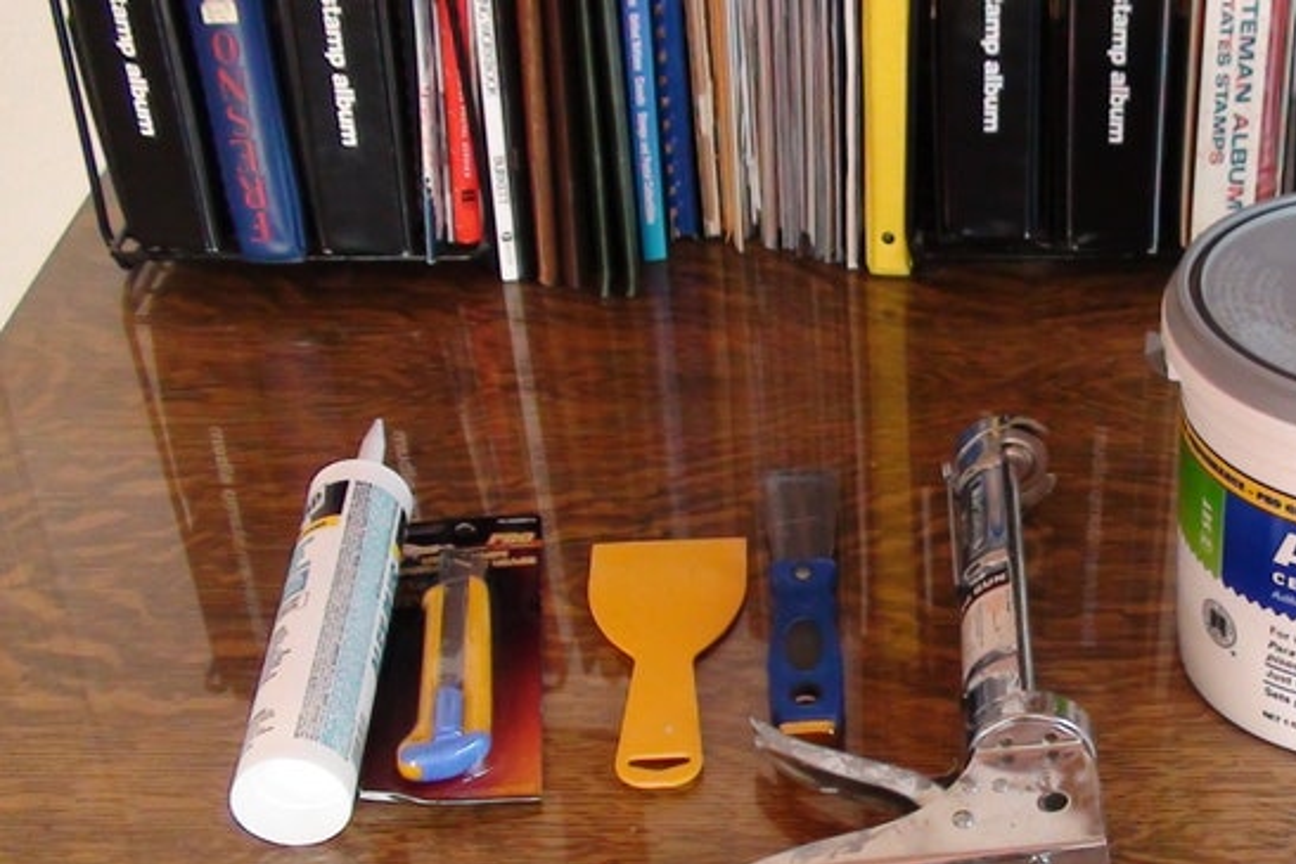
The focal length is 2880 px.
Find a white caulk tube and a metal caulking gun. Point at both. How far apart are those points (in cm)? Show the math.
White caulk tube: pixel (325, 656), depth ≈ 125.0 cm
Metal caulking gun: pixel (1003, 763), depth ≈ 120.6 cm
Gap in the image plane ≈ 29.7 cm
Depth gap = 125.0 − 120.6 = 4.4 cm
Total distance = √(gap in the image plane² + depth gap²) = √(29.7² + 4.4²) = 30.0 cm
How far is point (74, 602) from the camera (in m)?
1.351
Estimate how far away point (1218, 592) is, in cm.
124.1
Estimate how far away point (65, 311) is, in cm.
156.2
